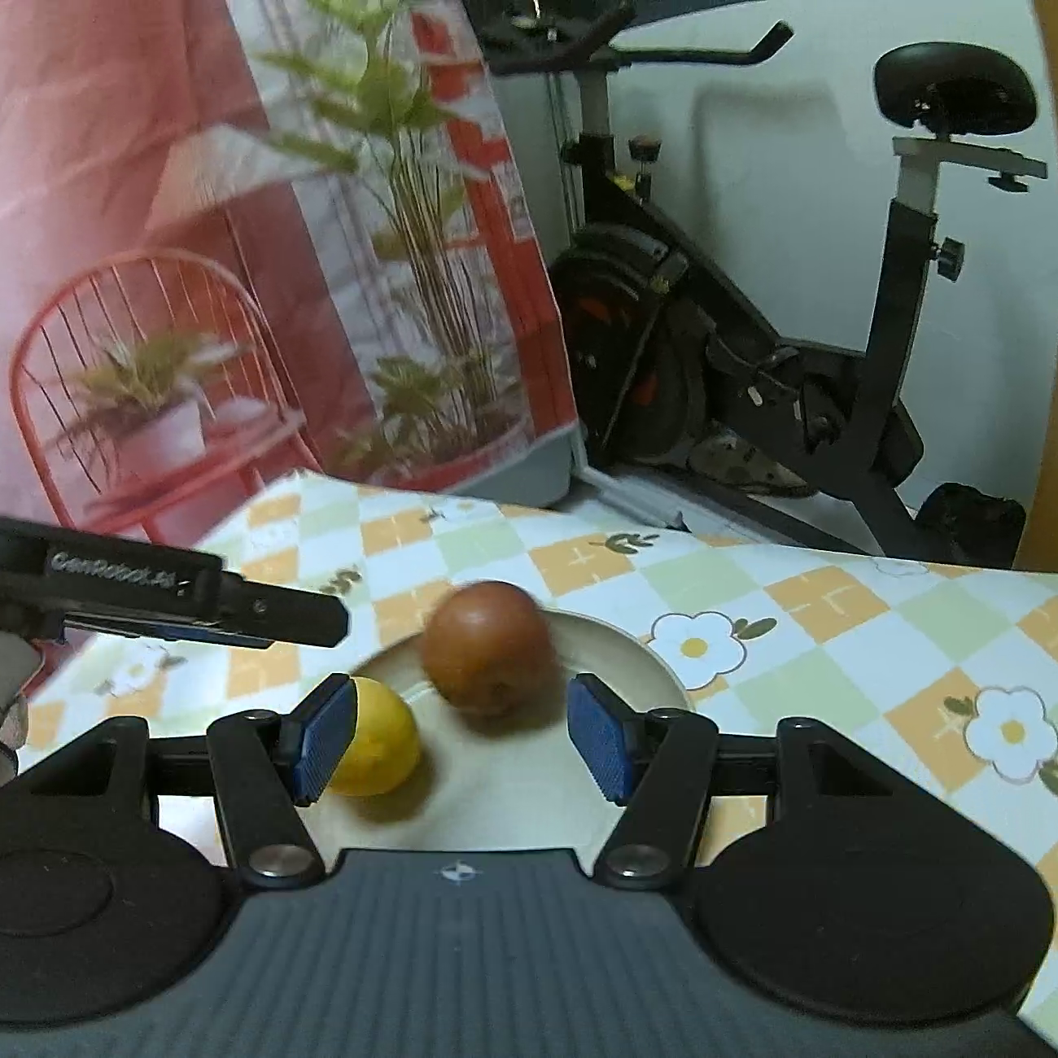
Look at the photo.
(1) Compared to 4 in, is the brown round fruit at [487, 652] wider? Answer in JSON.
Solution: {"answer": false}
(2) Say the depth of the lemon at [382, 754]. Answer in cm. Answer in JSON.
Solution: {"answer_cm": 24.5}
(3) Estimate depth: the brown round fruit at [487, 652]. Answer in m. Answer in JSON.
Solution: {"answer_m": 0.260}
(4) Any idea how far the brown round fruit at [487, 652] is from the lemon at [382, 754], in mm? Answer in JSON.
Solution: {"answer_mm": 63}
